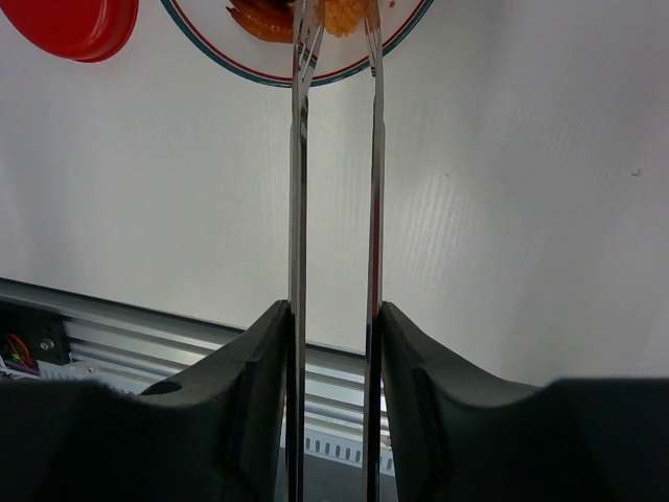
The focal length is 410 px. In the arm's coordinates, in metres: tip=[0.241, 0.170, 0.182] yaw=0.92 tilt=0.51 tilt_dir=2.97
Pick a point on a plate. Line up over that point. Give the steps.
Plate: at (261, 62)
Going straight down, the gripper lands at: (395, 188)
Error right in the picture ≈ -0.089 m
Error up in the picture ≈ 0.086 m
Picture right, in the arm's axes = (cos(yaw), sin(yaw)) = (cos(0.92), sin(0.92)) = (0.606, 0.796)
Picture up, in the arm's axes = (-sin(yaw), cos(yaw)) = (-0.796, 0.606)
Move = error right × picture right + error up × picture up = -0.089 × (0.606, 0.796) + 0.086 × (-0.796, 0.606) = (-0.122, -0.019) m
Target = tip + move = (0.241, 0.170) + (-0.122, -0.019) = (0.119, 0.151) m
Length of the move = √((-0.122)² + (-0.019)²) = 0.123 m
Already lined up (within 0.02 m)? 0.123 ≥ 0.02, so no
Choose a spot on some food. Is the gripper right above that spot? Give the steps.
Food: at (266, 20)
Going straight down, the gripper lands at: (395, 188)
Error right in the picture ≈ -0.082 m
Error up in the picture ≈ 0.109 m
Picture right, in the arm's axes = (cos(yaw), sin(yaw)) = (cos(0.92), sin(0.92)) = (0.606, 0.796)
Picture up, in the arm's axes = (-sin(yaw), cos(yaw)) = (-0.796, 0.606)
Move = error right × picture right + error up × picture up = -0.082 × (0.606, 0.796) + 0.109 × (-0.796, 0.606) = (-0.136, 0.001) m
Target = tip + move = (0.241, 0.170) + (-0.136, 0.001) = (0.105, 0.171) m
Length of the move = √((-0.136)² + 0.001²) = 0.136 m
Lined up (within 0.02 m)? 0.136 ≥ 0.02, so no
